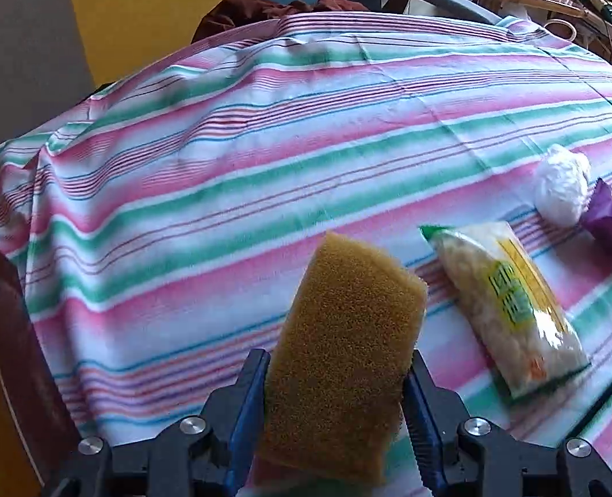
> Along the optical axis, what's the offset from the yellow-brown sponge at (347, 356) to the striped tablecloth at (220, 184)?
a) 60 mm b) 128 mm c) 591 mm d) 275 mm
b
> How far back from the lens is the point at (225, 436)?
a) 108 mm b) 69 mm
b
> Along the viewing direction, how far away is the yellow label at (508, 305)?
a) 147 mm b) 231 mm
a
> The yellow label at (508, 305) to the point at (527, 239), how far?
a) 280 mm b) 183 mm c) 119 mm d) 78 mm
d
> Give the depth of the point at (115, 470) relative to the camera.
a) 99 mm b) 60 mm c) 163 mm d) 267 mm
b
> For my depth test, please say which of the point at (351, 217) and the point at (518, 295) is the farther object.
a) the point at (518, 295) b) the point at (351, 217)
b
